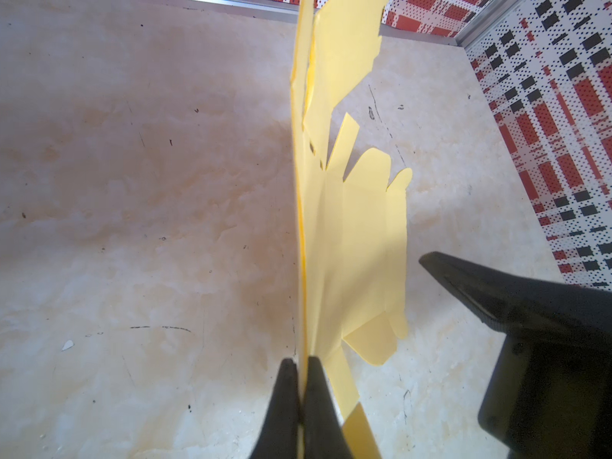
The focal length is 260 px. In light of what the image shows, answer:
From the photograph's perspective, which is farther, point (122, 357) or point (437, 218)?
point (437, 218)

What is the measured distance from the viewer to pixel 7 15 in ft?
0.74

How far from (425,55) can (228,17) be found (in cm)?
40.0

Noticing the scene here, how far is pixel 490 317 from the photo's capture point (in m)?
0.15

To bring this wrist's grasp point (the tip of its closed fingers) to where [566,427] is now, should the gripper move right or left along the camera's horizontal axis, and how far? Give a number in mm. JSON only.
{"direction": "right", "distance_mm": 122}

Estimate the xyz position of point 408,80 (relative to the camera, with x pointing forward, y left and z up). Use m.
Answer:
(0.479, -0.189, 0.256)

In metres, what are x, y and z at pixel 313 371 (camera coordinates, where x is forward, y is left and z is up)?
(0.082, -0.002, -0.042)

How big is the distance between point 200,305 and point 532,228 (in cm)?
65.2

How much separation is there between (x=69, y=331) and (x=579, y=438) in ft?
1.03

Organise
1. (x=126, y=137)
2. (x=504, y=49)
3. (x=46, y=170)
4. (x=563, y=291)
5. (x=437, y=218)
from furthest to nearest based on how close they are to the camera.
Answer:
(x=504, y=49)
(x=437, y=218)
(x=126, y=137)
(x=46, y=170)
(x=563, y=291)

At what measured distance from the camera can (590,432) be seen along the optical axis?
117mm

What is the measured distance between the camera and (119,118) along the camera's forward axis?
0.25 meters

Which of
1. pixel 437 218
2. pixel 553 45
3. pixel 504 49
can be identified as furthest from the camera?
pixel 504 49

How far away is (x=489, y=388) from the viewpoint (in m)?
0.15

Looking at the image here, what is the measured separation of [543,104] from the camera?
570mm

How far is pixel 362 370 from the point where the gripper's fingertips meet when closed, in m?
0.24

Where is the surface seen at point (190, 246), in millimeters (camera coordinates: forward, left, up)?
(250, 113, -15)

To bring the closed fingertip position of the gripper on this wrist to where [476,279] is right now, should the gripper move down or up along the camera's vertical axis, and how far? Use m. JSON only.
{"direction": "up", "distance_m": 0.029}

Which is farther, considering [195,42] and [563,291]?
[195,42]

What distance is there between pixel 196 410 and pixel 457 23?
0.82 metres

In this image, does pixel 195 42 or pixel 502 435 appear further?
pixel 195 42

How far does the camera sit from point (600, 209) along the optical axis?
1.769 ft

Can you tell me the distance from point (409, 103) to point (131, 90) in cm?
42.2

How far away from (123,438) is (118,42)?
344 millimetres

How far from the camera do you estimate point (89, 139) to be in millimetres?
232

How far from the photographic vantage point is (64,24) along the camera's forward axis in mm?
244

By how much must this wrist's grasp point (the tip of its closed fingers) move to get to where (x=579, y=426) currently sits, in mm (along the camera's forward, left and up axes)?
(25, -126, -33)
